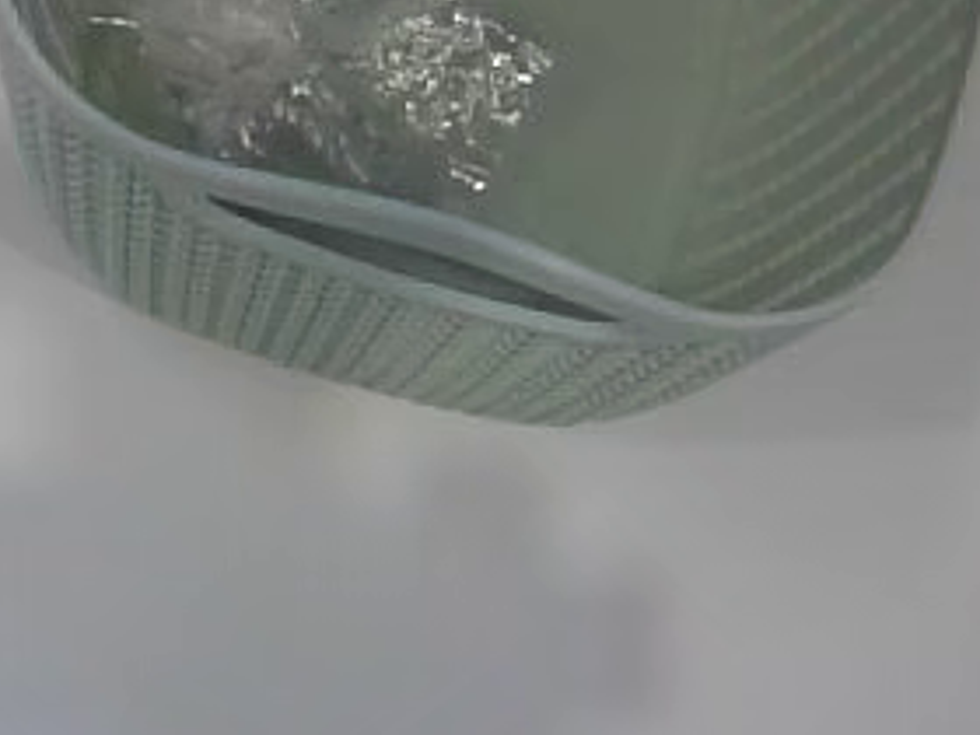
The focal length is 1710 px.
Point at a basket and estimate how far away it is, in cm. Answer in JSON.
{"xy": [330, 327], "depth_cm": 28.7}
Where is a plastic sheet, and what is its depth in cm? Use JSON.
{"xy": [295, 47], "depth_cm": 32.1}
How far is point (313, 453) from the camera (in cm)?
33.0
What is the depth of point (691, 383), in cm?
28.3
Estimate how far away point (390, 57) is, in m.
0.328
